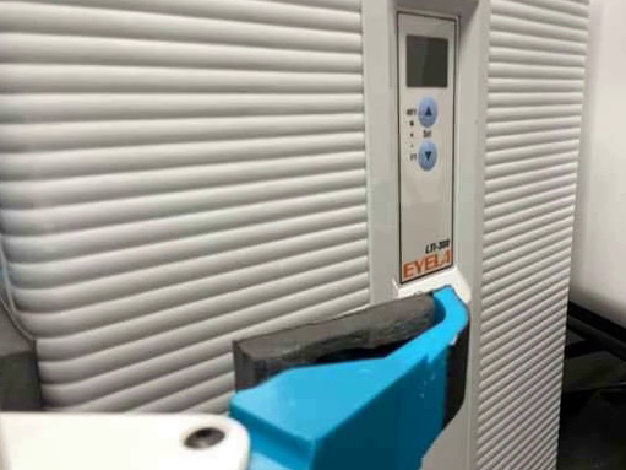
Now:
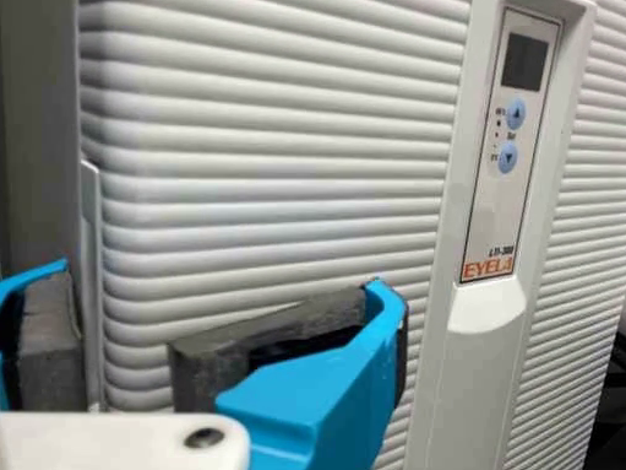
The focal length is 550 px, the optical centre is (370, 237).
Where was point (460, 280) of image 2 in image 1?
[400, 281]
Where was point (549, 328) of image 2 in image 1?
[499, 311]
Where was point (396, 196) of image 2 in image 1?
[319, 210]
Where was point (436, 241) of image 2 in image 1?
[368, 247]
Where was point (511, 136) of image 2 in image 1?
[427, 134]
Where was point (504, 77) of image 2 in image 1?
[408, 79]
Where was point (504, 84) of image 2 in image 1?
[409, 85]
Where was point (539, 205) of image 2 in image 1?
[467, 196]
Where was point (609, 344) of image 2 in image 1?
[562, 316]
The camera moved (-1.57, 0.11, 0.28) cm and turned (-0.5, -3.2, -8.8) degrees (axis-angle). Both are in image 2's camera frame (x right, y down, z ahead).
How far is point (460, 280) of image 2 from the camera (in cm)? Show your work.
In image 1: (400, 281)
Lens distortion: small
Without the rotation = (400, 281) rotated by (0.5, 3.2, 8.8) degrees = (424, 283)
Disparity in x = 424 − 460 = -36 px
Pixels from centre = 424 − 370 = 54 px
Depth = (focal length × move right − pixels from centre × move ahead) ÷ disparity = (550 × (-1.57) − 54 × 0.28) ÷ (-36) = (-863.5 − 15.12) ÷ (-36) = -878.62 ÷ (-36) = 24.4 cm
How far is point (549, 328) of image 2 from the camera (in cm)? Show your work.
In image 1: (499, 311)
Lens distortion: small
Without the rotation = (499, 311) rotated by (0.5, 3.2, 8.8) degrees = (519, 329)
Disparity in x = 519 − 549 = -30 px
Pixels from centre = 519 − 370 = 149 px
Depth = (focal length × move right − pixels from centre × move ahead) ÷ disparity = (550 × (-1.57) − 149 × 0.28) ÷ (-30) = (-863.5 − 41.72) ÷ (-30) = -905.22 ÷ (-30) = 30.2 cm
